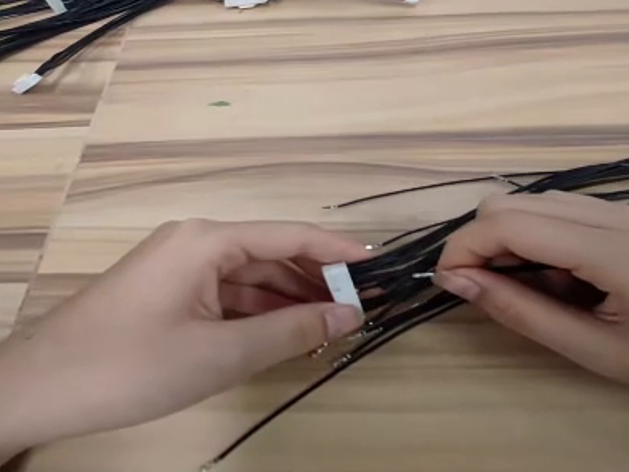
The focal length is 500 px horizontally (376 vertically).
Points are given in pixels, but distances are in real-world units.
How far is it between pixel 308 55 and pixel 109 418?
0.793 ft

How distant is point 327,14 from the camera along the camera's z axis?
29.4 cm

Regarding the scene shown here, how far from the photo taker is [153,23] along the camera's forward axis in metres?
0.299

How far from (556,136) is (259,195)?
0.148m

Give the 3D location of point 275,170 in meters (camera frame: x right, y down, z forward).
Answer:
(-0.019, -0.041, 0.245)

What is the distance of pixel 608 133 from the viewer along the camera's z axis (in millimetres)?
247

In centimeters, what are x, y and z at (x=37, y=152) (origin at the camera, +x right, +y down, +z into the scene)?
(-15.0, -5.7, 25.9)

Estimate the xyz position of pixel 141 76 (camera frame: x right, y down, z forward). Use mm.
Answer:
(-105, -124, 278)

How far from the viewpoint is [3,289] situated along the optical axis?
226 mm

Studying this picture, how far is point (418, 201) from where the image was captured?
0.234m

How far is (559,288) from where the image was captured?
0.615 feet

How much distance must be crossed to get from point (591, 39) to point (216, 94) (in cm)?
21.9

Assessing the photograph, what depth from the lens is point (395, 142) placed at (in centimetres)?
24.9

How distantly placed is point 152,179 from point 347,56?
0.481ft

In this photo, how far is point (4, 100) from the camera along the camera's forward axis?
0.902 ft

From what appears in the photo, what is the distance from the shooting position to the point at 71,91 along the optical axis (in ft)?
0.908
